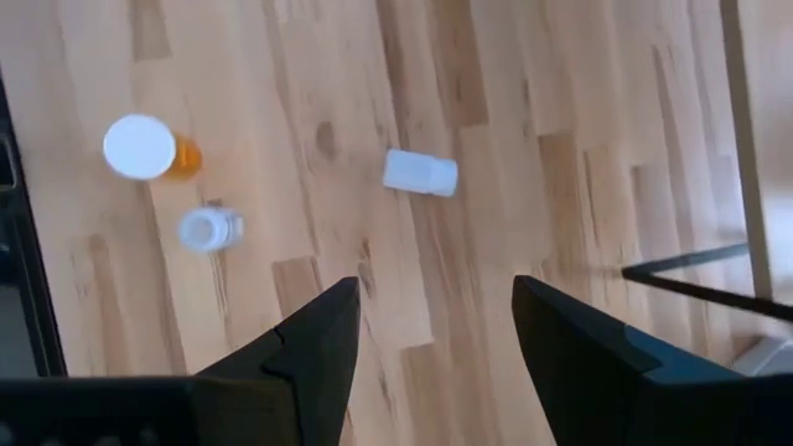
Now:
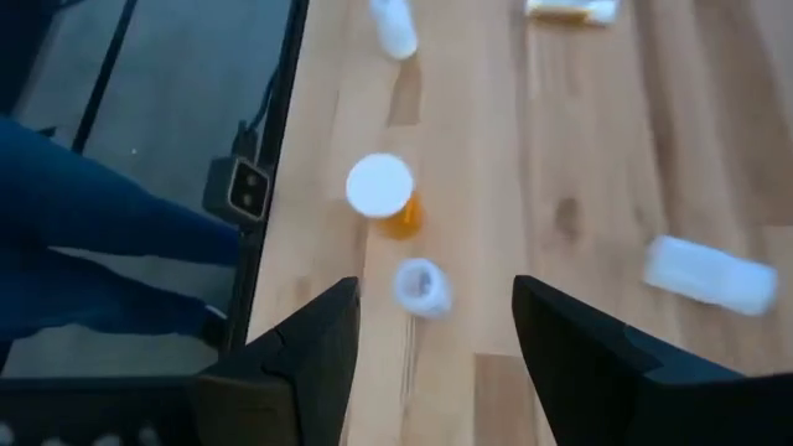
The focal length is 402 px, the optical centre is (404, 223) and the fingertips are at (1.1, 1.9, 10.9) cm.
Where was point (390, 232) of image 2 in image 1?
[171, 176]
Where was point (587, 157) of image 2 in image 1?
[336, 82]
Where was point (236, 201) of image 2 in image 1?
out of view
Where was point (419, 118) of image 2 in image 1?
[169, 51]
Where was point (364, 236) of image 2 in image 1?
[145, 183]
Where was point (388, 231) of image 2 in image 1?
[168, 177]
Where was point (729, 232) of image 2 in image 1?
[440, 134]
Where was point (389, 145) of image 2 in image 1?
[144, 82]
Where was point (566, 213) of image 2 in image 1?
[324, 136]
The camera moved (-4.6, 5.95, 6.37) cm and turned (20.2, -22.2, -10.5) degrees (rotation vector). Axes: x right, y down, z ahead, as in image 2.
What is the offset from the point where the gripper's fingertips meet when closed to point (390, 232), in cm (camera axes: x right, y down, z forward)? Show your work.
In image 1: (171, 176)
Lens distortion: small
Without the rotation = (171, 176) rotated by (-20.2, 22.2, 10.5) degrees = (346, 294)
Shift in y = 294 - 232 = 62 px
Pixels from centre = 294 - 223 = 71 px
Depth = (focal length * move down - pixels from centre * move ahead) / shift = (402 * 5.95 - 71 * 6.37) / 62 = (2391.9 - 452.27) / 62 = 1939.63 / 62 = 31.3 cm
Right of the camera = (x - centre x) * depth / focal length = (390 - 404) * 31.3 / 402 = -1.1 cm
Down from the camera = (y - centre y) * depth / focal length = (232 - 223) * 31.3 / 402 = 0.7 cm
From the fingertips = (right, down, depth) - fingertips = (-1.1, 0.7, 31.3) - (1.1, 1.9, 10.9) = (-2.2, -1.2, 20.4) cm
Between the fingers? no
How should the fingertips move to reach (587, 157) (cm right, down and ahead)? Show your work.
In image 1: (336, 82)
Lens distortion: small
Without the rotation = (336, 82) rotated by (-20.2, 22.2, 10.5) degrees = (507, 234)
Shift in x = 507 - 587 = -80 px
Pixels from centre = 507 - 404 = 103 px
Depth = (focal length * move right - pixels from centre * move ahead) / shift = (402 * (-4.6) - 103 * 6.37) / (-80) = (-1849.2 - 656.11) / (-80) = -2505.31 / (-80) = 31.3 cm
Right of the camera = (x - centre x) * depth / focal length = (587 - 404) * 31.3 / 402 = 14.2 cm
Down from the camera = (y - centre y) * depth / focal length = (157 - 223) * 31.3 / 402 = -5.1 cm
From the fingertips = (right, down, depth) - fingertips = (14.2, -5.1, 31.3) - (1.1, 1.9, 10.9) = (13.1, -7.0, 20.4) cm
Between the fingers? no
